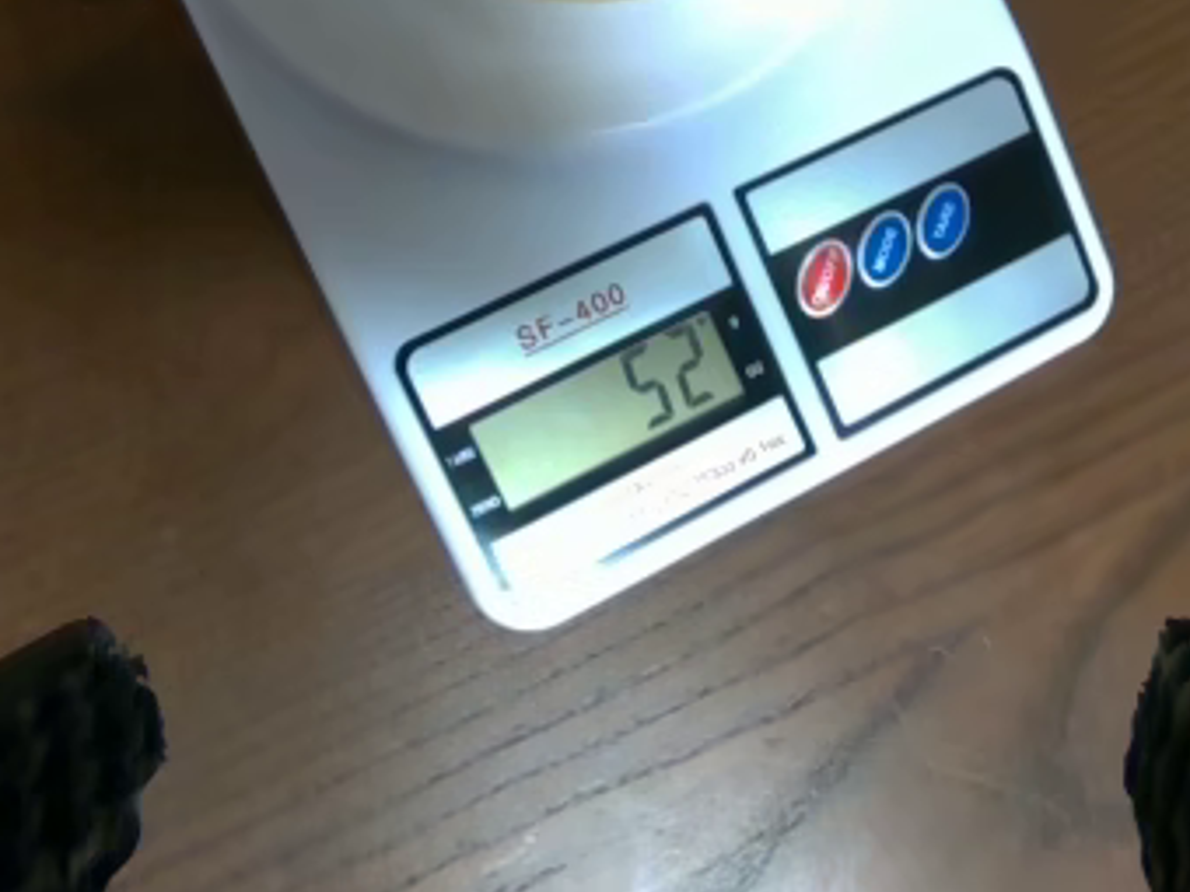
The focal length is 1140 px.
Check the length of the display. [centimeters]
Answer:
5.1
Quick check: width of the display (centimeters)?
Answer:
1.8
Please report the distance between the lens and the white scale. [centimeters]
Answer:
22.6
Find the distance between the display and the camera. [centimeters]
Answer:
22.5
